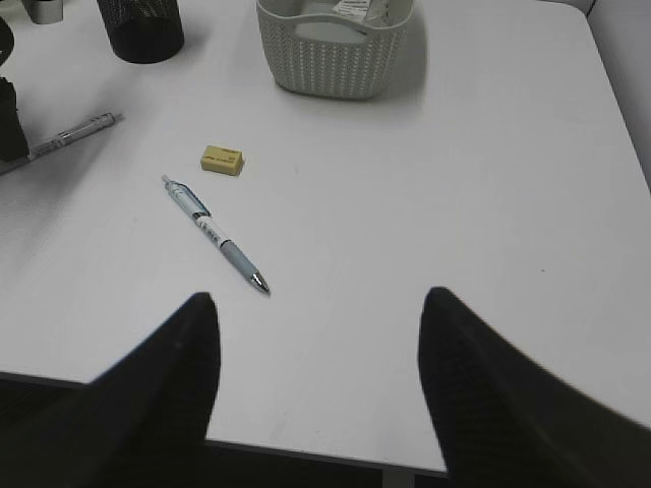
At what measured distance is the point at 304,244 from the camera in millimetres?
401

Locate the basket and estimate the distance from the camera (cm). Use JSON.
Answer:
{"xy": [336, 55], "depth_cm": 46.0}

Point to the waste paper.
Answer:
[351,8]

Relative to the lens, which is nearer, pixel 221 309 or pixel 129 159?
pixel 221 309

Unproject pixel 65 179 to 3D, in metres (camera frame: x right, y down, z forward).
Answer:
(-0.224, -0.039, 0.430)

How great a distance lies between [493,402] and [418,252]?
0.327 metres

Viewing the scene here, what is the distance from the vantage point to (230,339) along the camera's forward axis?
350 mm

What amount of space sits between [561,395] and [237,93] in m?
0.479

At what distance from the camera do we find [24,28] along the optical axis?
55.6 cm

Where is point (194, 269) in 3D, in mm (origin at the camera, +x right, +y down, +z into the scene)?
(-102, 34, 382)

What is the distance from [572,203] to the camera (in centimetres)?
44.1

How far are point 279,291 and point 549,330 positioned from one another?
0.657ft

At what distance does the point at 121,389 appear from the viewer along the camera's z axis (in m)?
0.078

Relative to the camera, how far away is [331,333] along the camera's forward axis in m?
0.356

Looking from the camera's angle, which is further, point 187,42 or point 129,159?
point 187,42

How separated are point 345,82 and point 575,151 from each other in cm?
22.9

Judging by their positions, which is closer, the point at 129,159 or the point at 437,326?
the point at 437,326

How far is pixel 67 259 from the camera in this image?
383 mm

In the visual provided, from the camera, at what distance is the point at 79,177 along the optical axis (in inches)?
17.02
